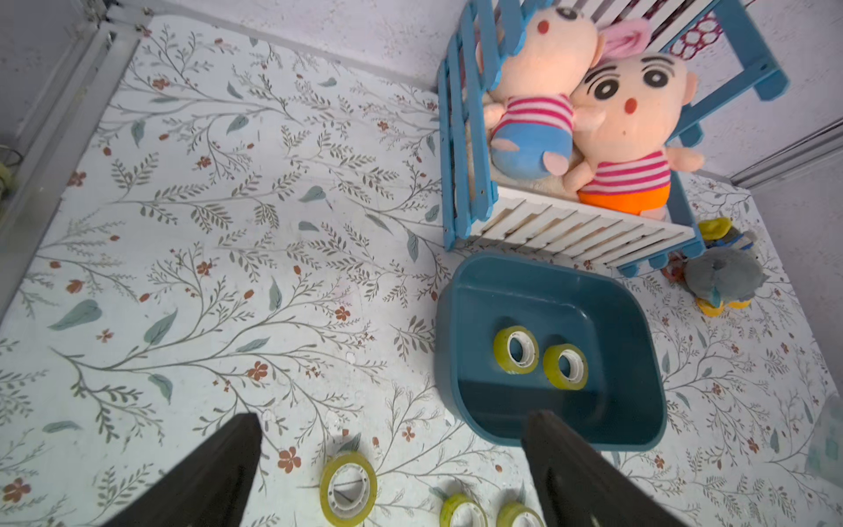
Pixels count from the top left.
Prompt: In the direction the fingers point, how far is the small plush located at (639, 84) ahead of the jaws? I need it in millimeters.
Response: Approximately 287 mm

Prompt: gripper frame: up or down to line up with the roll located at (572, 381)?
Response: Down

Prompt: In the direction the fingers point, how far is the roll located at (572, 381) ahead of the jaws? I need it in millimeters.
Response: Approximately 184 mm

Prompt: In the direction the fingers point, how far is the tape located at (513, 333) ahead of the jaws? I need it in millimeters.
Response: Approximately 204 mm

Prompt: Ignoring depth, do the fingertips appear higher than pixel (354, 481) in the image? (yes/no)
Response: Yes

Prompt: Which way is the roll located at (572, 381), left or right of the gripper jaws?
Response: Right

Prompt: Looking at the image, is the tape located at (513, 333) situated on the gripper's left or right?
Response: Right

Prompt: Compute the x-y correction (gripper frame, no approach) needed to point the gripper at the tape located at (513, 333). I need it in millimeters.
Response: Right 129 mm, down 135 mm

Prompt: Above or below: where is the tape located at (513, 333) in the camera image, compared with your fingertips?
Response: Above

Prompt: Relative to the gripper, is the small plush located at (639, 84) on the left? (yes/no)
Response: No

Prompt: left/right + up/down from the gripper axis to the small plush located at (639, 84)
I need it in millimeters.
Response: Right 248 mm, up 102 mm

